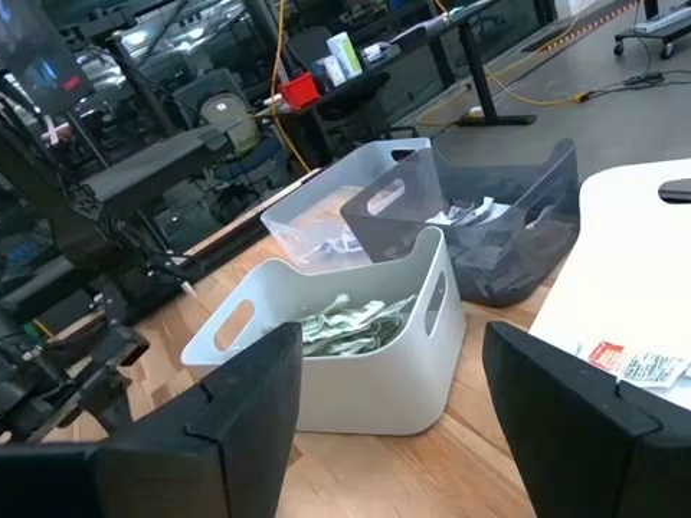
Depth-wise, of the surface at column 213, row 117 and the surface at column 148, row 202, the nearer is the surface at column 148, row 202.
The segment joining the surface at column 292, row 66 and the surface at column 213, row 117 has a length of 62.1 cm.
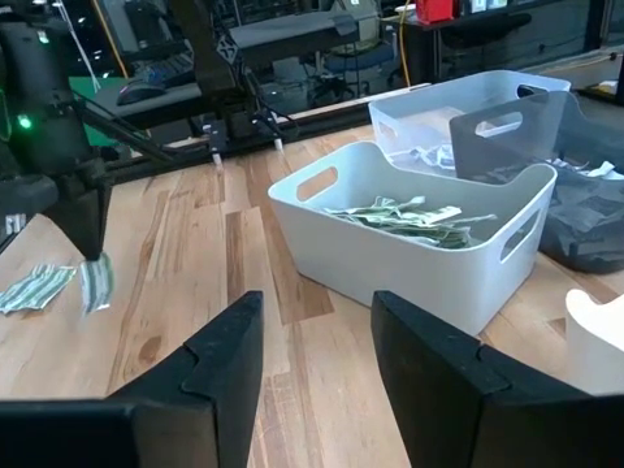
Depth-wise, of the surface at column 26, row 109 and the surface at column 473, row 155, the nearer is the surface at column 26, row 109.
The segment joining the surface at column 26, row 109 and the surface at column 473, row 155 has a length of 40.4 cm.
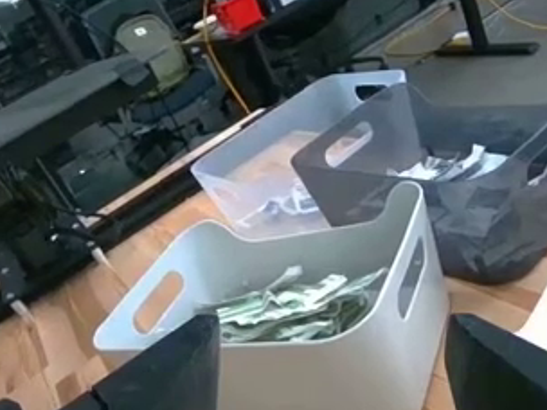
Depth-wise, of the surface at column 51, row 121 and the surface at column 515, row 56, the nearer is the surface at column 51, row 121.
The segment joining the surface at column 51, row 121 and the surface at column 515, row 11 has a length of 365.2 cm.
